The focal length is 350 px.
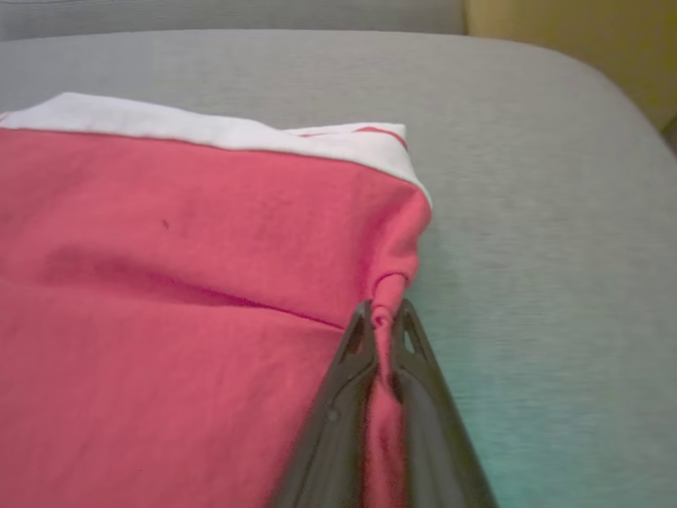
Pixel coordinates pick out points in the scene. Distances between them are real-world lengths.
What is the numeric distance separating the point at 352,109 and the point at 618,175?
0.174 metres

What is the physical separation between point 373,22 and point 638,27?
0.284m

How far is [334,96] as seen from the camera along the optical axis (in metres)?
0.235

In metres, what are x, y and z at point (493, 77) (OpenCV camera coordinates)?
(0.114, -0.130, 0.254)

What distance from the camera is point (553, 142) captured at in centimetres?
21.5

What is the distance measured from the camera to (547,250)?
0.170 m

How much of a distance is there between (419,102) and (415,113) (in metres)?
0.012

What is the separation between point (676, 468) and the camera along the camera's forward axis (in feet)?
0.374

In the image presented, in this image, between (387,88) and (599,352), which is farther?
(387,88)

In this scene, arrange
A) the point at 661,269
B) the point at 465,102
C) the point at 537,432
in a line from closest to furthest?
1. the point at 537,432
2. the point at 661,269
3. the point at 465,102

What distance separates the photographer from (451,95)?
0.783ft

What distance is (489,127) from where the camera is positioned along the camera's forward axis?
8.72 inches

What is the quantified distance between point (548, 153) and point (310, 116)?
0.492ft

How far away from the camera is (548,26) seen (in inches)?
14.04

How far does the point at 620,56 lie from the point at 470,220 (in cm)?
37.2

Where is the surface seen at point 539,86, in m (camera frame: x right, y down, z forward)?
(0.150, -0.126, 0.251)

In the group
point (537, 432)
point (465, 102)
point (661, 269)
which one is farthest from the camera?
point (465, 102)

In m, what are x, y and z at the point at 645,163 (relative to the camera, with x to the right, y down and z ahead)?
(0.204, -0.062, 0.210)

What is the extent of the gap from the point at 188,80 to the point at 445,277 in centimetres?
20.7

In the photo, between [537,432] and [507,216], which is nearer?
[537,432]

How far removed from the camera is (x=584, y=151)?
213 mm

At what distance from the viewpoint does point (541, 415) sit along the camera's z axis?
127 millimetres
